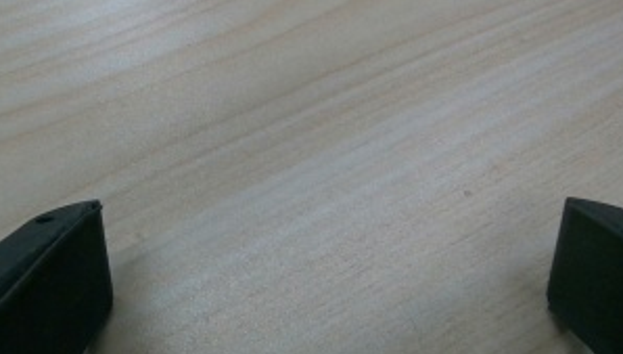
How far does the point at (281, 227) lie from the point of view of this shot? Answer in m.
0.108m
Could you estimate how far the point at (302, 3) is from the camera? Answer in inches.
5.5in
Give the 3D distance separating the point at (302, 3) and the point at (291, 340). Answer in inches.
3.9in
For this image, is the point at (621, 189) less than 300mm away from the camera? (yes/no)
Yes
